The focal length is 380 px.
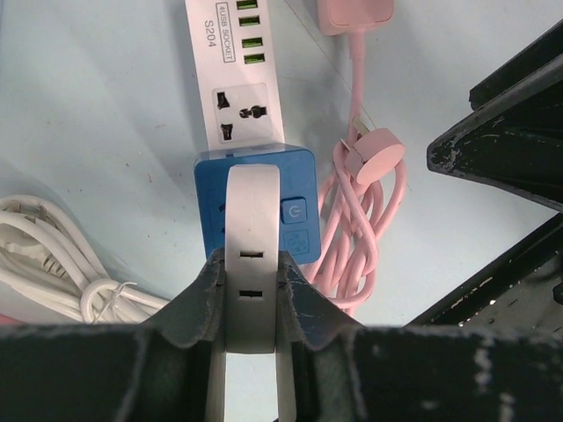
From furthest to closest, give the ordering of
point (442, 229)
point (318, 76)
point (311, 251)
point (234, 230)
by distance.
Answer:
point (442, 229), point (318, 76), point (311, 251), point (234, 230)

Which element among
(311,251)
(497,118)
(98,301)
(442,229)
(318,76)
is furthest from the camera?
(442,229)

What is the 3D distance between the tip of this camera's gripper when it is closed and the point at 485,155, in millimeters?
98

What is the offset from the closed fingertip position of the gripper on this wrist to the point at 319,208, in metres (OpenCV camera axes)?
(0.037, -0.021, 0.123)

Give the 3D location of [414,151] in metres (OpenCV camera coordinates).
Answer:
(0.101, -0.045, 0.293)

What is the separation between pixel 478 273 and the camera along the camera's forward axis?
325mm

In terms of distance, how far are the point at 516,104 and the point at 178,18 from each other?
20.9 centimetres

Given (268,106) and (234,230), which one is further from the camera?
(268,106)

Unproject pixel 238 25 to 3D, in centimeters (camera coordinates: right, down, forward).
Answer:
(-2.6, -11.2, 22.6)

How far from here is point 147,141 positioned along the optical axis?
0.258 meters

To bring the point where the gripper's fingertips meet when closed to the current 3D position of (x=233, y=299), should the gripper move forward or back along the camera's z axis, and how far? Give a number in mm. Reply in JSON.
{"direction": "back", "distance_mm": 35}

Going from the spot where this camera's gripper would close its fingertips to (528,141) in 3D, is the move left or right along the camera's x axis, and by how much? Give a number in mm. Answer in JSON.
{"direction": "right", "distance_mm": 98}

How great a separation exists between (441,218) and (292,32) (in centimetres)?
18.2

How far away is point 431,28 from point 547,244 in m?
0.204

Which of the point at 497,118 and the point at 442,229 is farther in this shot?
the point at 442,229

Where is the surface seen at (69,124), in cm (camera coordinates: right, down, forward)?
(-14.4, -5.9, 24.8)

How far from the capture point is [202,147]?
0.266 metres

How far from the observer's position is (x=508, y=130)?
14.0cm

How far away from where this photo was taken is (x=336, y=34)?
259 mm

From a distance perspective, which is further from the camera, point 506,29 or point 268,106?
point 506,29

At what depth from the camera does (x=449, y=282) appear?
0.321 metres

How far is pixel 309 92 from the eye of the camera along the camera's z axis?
27.1 centimetres

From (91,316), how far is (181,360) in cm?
23.2

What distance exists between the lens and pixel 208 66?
0.228m

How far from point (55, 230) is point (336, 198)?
189mm

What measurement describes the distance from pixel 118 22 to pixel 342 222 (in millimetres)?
203

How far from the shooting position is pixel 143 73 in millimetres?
250
